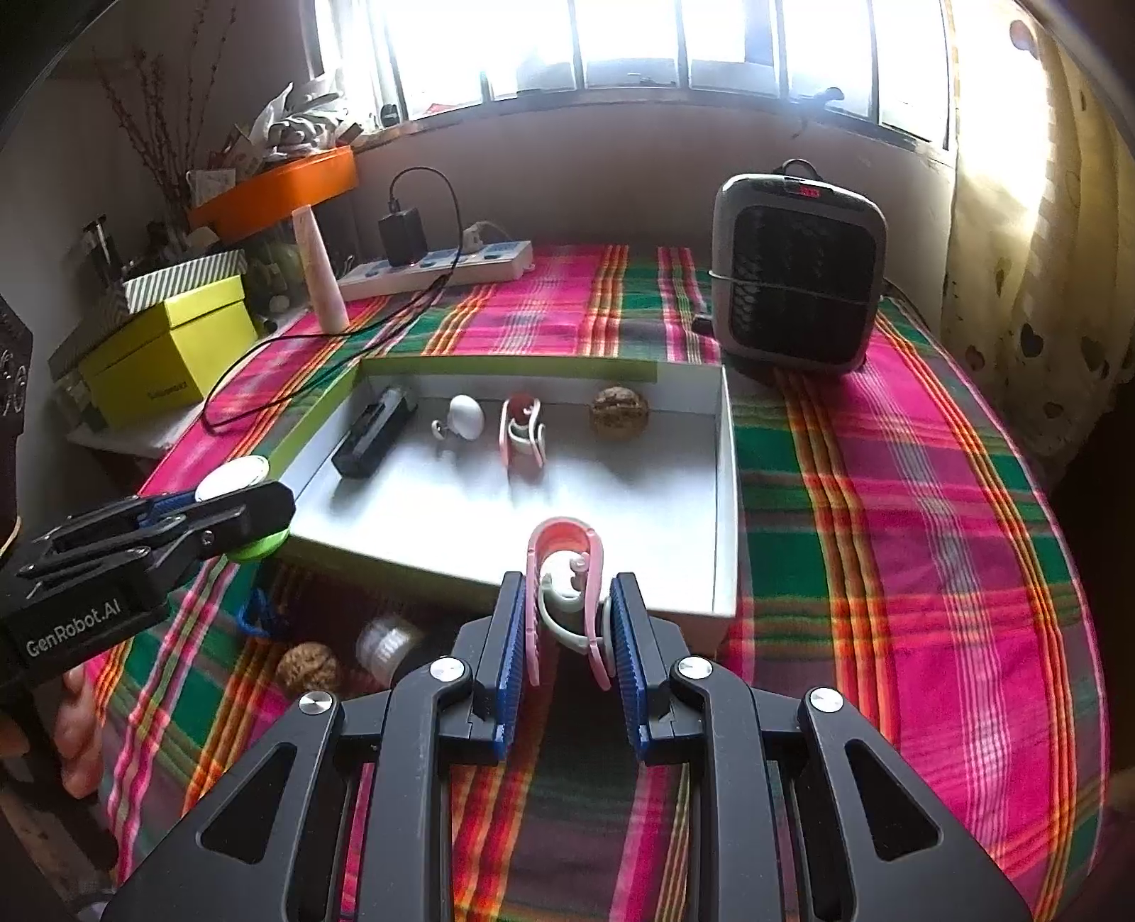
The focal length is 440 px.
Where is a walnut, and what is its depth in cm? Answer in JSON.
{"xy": [621, 414], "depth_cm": 22.2}
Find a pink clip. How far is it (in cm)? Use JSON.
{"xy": [522, 430], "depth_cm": 23.4}
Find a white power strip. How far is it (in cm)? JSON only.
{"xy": [502, 260], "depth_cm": 42.2}
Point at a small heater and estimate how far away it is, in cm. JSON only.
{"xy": [798, 245], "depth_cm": 21.0}
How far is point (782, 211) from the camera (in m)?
0.202
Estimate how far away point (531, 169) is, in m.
0.505
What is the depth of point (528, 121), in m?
0.456
